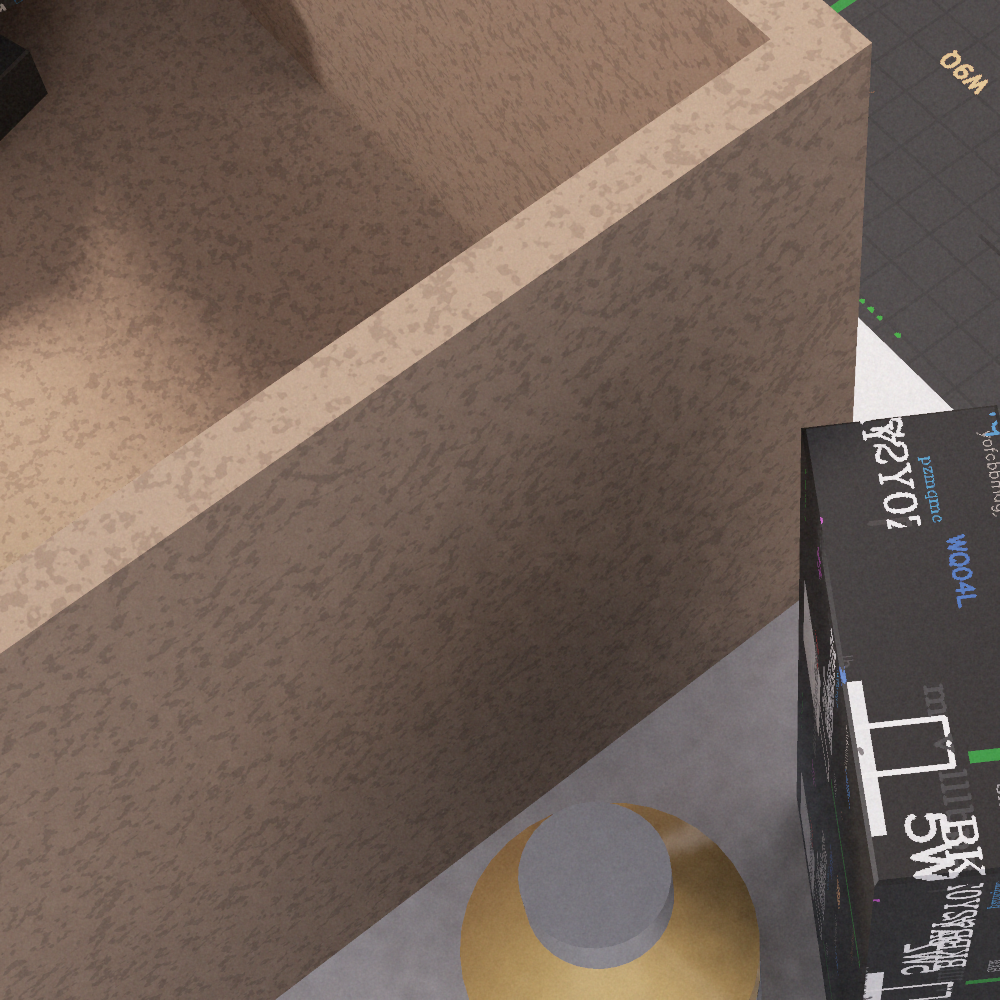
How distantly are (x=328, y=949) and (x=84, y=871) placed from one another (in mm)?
129

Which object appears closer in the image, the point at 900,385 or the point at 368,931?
the point at 368,931

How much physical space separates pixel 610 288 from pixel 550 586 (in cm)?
9.9

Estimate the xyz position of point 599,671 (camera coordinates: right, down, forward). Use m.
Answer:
(0.025, 0.043, 0.583)

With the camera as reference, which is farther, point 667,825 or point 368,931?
point 368,931

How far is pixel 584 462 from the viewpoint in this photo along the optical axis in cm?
49.7

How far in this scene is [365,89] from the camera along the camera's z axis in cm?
69.9

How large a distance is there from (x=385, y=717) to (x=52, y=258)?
25.4cm

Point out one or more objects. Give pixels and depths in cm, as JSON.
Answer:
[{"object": "bottle", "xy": [611, 913], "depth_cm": 45.4}]

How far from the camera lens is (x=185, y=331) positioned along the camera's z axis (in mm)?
698

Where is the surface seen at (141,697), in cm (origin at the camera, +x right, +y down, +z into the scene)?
(-6.8, 3.8, 44.8)

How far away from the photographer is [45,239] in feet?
2.36

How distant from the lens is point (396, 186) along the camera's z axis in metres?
0.72

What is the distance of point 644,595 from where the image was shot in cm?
56.8

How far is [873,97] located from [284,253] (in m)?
0.89

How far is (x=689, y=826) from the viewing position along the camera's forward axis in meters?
0.51

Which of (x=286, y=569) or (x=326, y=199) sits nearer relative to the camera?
(x=286, y=569)

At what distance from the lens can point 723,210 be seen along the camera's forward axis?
45.9 centimetres
